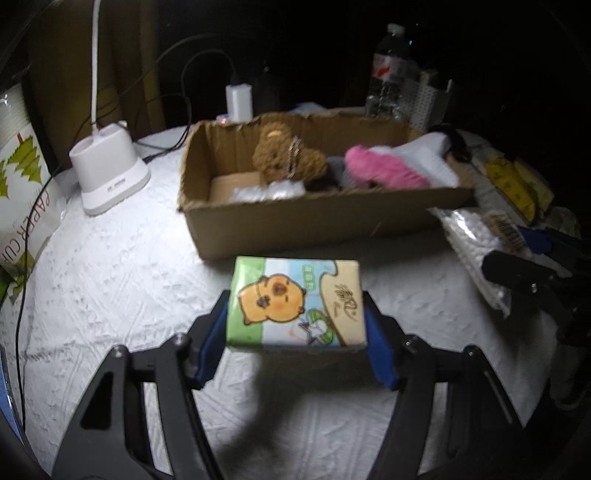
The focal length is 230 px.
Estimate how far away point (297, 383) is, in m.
0.120
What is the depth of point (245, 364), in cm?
12.6
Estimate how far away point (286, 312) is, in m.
0.097
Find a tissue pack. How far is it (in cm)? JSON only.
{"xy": [296, 303], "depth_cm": 10.0}
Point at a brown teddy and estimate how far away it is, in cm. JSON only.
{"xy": [284, 155], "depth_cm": 20.2}
